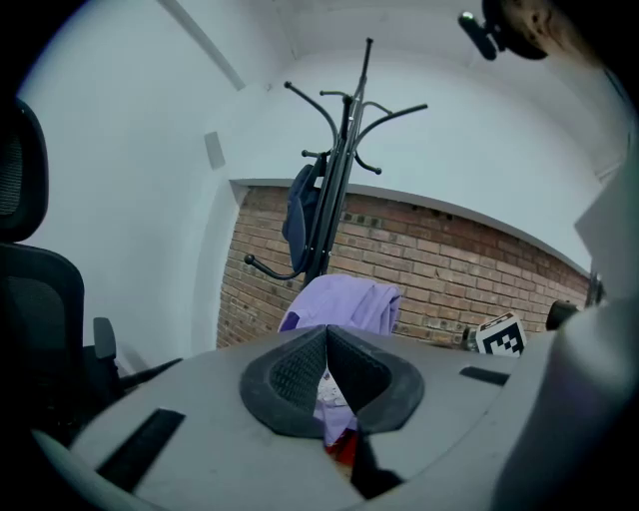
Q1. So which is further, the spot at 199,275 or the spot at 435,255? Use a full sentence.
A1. Looking at the spot at 199,275 and the spot at 435,255, the one further back is the spot at 199,275.

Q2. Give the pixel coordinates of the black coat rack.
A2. 345,161

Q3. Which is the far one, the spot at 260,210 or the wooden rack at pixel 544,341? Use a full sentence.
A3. I don't see the wooden rack anywhere in the frame.

